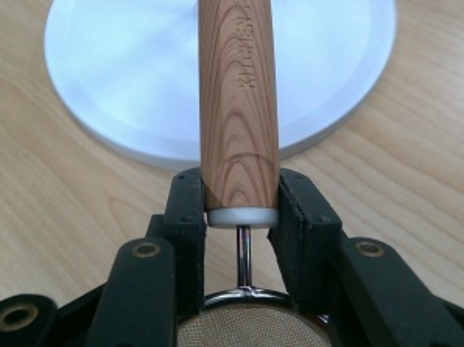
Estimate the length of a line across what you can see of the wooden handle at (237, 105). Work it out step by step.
True size ≈ 2.2 cm
Edges: (201, 106), (275, 105)
Size in pixels = sqrt((275 - 201)^2 + (106 - 105)^2) = 74 px
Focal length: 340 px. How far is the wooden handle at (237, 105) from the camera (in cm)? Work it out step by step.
Distance = focal length * true size / size in pixels = 340 * 2.2 / 74 = 10.1 cm
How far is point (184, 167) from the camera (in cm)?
17.1
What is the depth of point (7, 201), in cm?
17.7
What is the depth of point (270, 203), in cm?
9.5
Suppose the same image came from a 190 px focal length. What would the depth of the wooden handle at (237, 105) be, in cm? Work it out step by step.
Distance = focal length * true size / size in pixels = 190 * 2.2 / 74 = 5.6 cm
